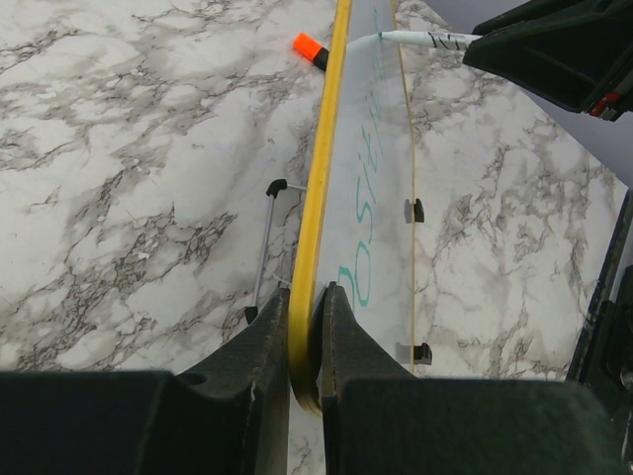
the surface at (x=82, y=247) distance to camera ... 0.345 m
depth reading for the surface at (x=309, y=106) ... 0.509 m
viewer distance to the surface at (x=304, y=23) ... 0.578 m
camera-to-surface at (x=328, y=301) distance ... 0.129 m
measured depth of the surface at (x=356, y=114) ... 0.205 m
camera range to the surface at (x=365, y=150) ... 0.223 m
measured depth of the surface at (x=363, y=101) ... 0.223 m
